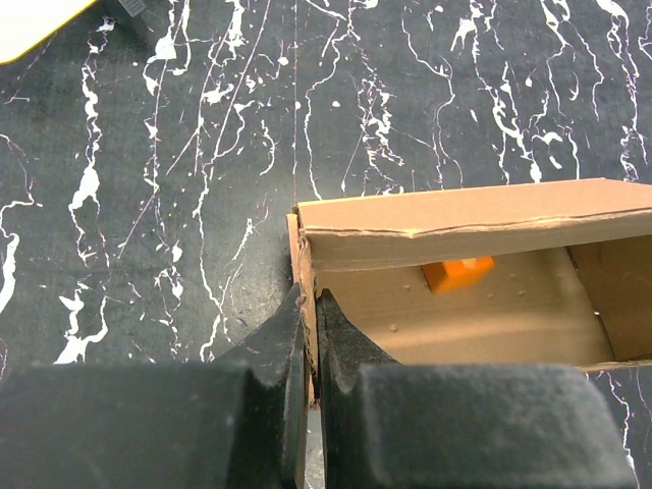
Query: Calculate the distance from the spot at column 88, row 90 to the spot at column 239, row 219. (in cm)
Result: roughly 13.1 cm
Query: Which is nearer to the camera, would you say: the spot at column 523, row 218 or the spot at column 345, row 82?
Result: I'd say the spot at column 523, row 218.
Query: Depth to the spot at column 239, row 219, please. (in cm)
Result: I'd estimate 24.7 cm.
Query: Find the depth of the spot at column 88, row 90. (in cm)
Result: Roughly 25.5 cm from the viewpoint.
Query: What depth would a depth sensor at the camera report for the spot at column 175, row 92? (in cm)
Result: Somewhere near 26.3 cm.
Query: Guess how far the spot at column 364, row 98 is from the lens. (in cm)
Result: The spot at column 364, row 98 sits about 28.1 cm away.
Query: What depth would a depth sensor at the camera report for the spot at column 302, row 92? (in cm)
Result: Somewhere near 27.6 cm.
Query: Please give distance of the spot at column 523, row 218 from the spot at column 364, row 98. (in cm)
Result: About 17.0 cm apart.
